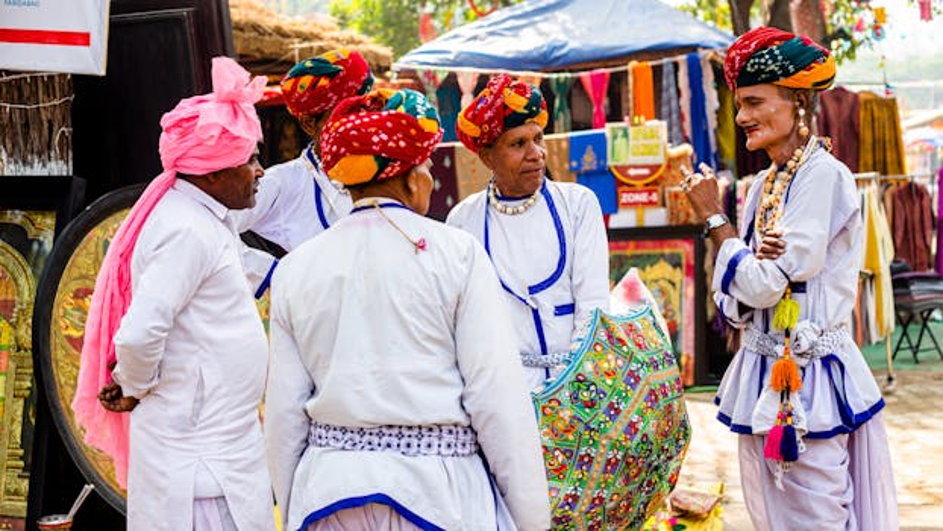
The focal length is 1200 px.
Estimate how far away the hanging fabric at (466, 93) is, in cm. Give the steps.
Edge pixels: (458, 71), (463, 109)
Real size ≈ 37.6 cm
Size in the image = √((463 - 458)² + (109 - 71)²) = 38 px
Distance = focal length · real size / size in the image = 1200 · 37.6 / 38 = 1187.4 cm
